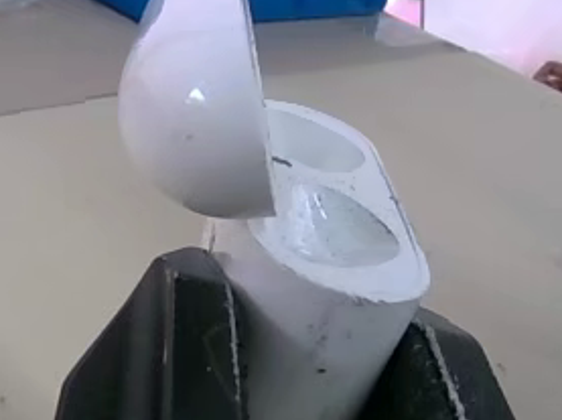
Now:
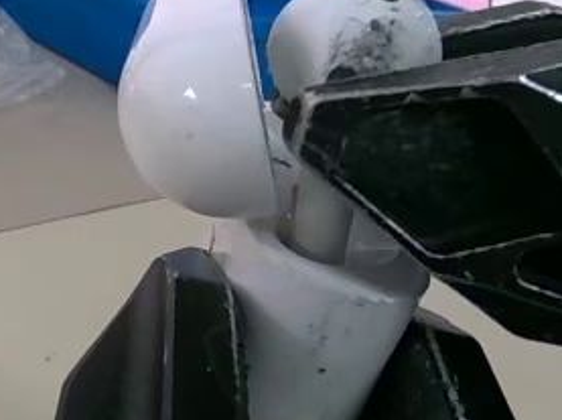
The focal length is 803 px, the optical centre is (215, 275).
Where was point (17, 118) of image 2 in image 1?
[18, 22]
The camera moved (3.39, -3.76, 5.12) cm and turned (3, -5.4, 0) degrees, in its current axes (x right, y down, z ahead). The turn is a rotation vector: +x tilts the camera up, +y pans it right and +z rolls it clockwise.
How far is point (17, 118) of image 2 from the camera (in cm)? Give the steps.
In image 1: (18, 22)
Lens distortion: small
With the camera's turn undone = (18, 22) rotated by (-3, 5.4, 0) degrees = (99, 72)
Shift in x = 99 - 17 = 82 px
Pixels from centre = 99 - 215 = -116 px
Depth = (focal length × move right - pixels from centre × move ahead) / shift = (803 × 3.39 - (-116) × 5.12) / 82 = (2722.17 - (-593.92)) / 82 = 3316.09 / 82 = 40.4 cm
